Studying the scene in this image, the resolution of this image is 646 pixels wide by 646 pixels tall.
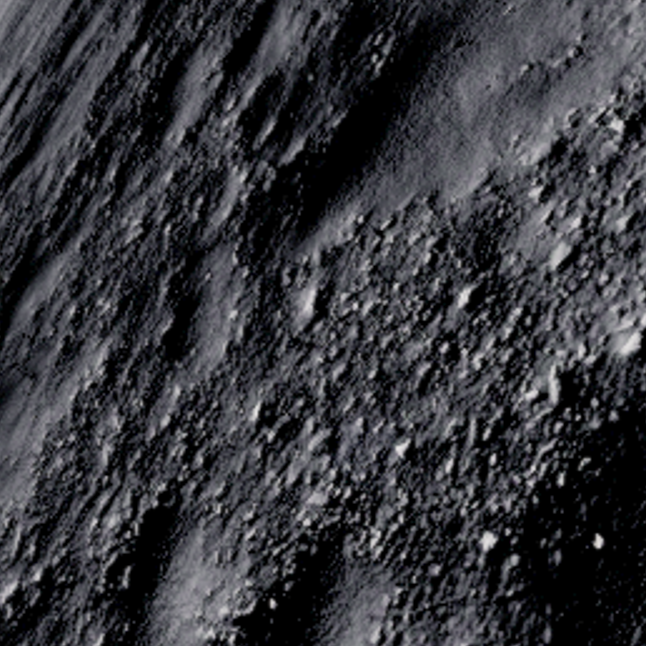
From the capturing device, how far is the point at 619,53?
331 centimetres

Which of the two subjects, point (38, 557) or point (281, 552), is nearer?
point (281, 552)

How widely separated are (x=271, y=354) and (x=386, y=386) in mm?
785

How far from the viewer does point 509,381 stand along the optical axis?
290 centimetres

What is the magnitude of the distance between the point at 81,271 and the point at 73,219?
0.86 m

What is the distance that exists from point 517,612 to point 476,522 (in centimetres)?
32

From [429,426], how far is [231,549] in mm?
1028

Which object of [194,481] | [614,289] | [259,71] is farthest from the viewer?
[259,71]

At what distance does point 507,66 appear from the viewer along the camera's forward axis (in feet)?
12.2

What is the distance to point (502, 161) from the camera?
3.45 meters

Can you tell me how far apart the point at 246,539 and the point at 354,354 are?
0.90m

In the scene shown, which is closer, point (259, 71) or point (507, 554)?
point (507, 554)

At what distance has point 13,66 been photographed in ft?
39.1

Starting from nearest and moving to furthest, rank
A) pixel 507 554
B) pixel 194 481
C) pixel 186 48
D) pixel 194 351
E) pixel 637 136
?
pixel 507 554 < pixel 637 136 < pixel 194 481 < pixel 194 351 < pixel 186 48

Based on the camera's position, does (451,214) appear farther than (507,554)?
Yes

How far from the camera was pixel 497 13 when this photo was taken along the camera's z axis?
12.9 ft

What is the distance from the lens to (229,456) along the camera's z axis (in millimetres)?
3708

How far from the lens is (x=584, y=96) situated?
10.9ft

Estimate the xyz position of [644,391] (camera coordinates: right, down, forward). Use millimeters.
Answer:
(886, 206, 2573)

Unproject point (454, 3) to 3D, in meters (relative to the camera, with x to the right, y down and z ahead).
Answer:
(0.58, -1.54, 4.20)

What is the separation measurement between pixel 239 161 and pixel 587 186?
2435mm

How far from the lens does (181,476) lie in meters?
3.88

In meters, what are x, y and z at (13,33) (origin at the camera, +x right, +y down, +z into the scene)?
(-5.47, -5.12, 13.50)
